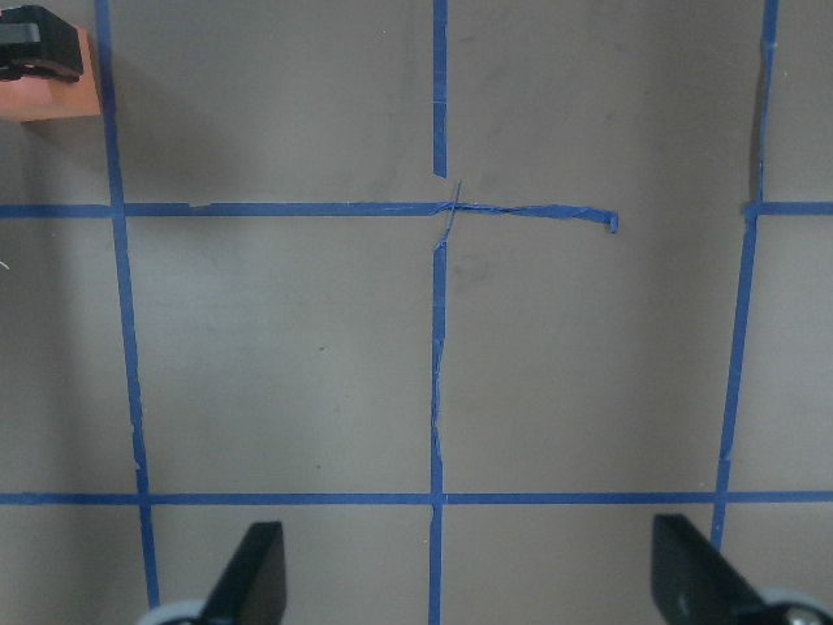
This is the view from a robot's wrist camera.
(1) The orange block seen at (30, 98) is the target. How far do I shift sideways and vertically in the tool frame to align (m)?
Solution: Left 0.262 metres, up 0.169 metres
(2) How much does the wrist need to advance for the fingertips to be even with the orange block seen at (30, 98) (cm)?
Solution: 24.5 centimetres
